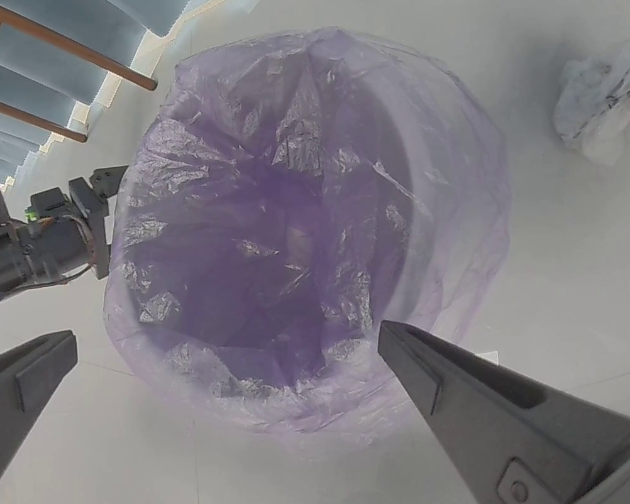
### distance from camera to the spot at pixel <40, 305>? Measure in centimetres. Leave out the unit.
78.7

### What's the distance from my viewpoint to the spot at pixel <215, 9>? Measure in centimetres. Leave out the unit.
57.6

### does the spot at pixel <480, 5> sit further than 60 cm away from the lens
no

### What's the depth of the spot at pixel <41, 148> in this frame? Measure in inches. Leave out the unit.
36.2

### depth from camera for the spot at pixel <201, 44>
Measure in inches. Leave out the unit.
22.8

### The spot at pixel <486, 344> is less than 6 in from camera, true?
no

